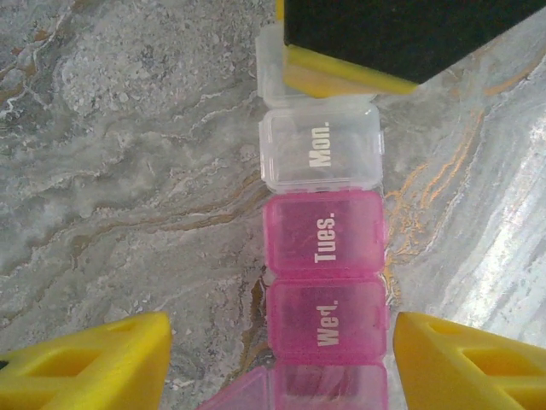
Horizontally, the pink lid near (321, 231) is offset from the gripper to the right.
With respect to the fingers, the pill box near (322, 145) is located on the right.
In the gripper frame, the vertical correction needed to align with the pill box near (322, 145) is 4.2cm up.
